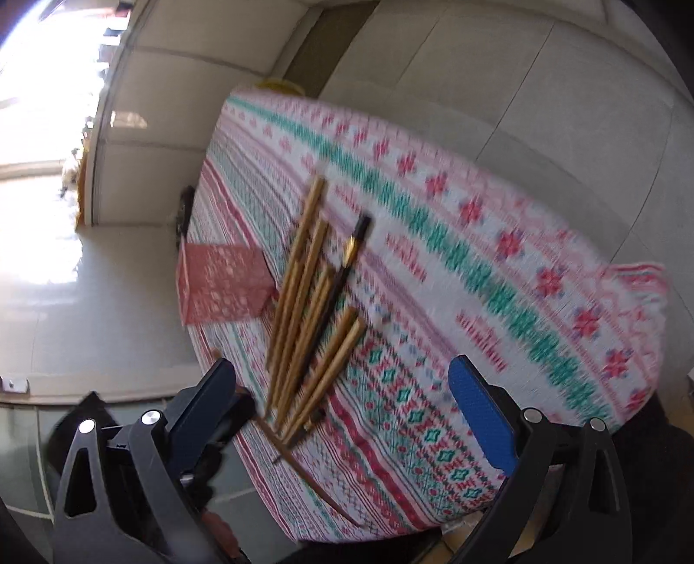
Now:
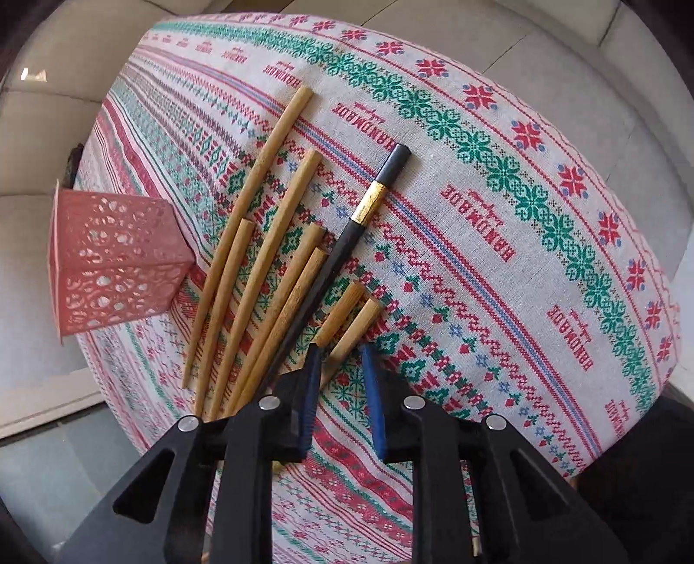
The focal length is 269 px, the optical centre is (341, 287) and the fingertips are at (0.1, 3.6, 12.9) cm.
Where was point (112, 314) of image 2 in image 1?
[221, 316]
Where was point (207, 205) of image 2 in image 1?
[279, 252]
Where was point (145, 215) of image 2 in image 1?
[243, 257]
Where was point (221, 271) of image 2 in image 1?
[286, 293]
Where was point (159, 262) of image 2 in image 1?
[252, 286]
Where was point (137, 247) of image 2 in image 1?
[238, 277]
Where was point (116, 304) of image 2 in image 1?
[225, 311]
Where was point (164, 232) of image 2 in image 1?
[256, 268]
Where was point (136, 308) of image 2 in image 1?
[238, 314]
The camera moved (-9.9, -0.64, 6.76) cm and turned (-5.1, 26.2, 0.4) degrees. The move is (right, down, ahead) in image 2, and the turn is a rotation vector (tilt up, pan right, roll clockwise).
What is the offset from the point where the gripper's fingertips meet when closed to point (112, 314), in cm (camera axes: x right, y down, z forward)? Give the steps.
Match in image 1: (221, 316)
Lens distortion: too large to triangulate
Depth by eye ≈ 14.0 cm
Right of the camera ≈ -16.7 cm
Down from the camera ≈ 1.9 cm
Offset = (right, down, depth) - fingertips = (-16.7, 1.9, 14.0) - (0.1, 3.6, 12.9) = (-16.8, -1.7, 1.1) cm
Between the fingers? no
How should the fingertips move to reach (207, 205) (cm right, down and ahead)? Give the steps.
Match in image 1: (279, 252)
Lens distortion: too large to triangulate
Depth by eye ≈ 15.9 cm
Right of the camera ≈ -9.1 cm
Down from the camera ≈ -5.5 cm
Offset = (right, down, depth) - fingertips = (-9.1, -5.5, 15.9) - (0.1, 3.6, 12.9) = (-9.2, -9.1, 3.0) cm
Between the fingers? no
